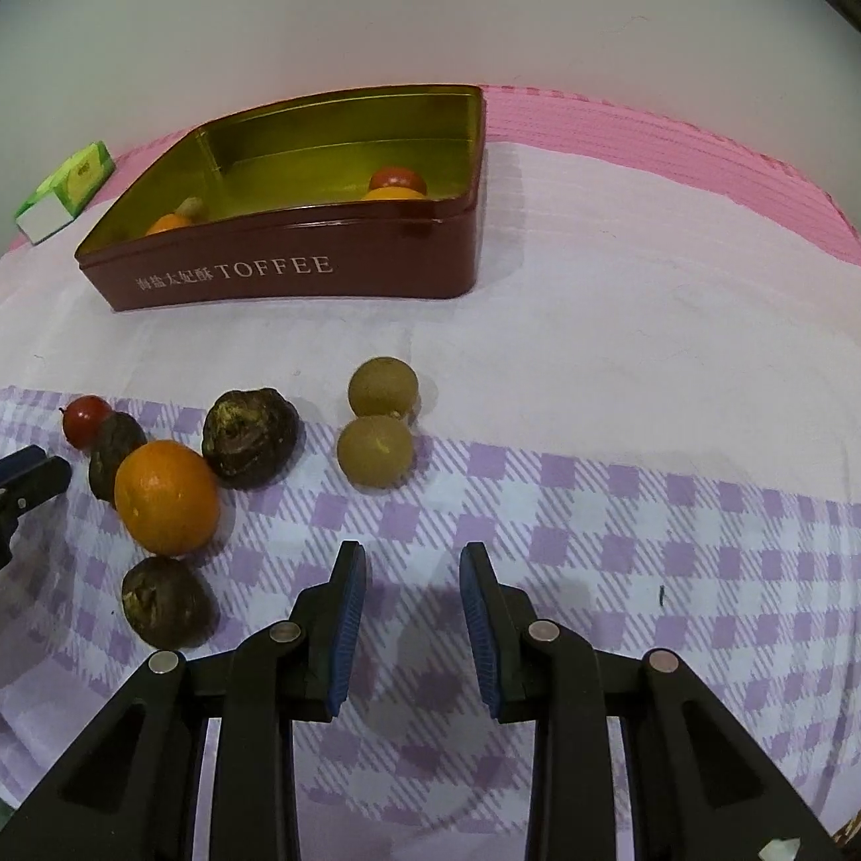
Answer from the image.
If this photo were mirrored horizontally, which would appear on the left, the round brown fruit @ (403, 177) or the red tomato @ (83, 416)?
the round brown fruit
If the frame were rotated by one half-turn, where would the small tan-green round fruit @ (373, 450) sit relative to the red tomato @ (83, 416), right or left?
left
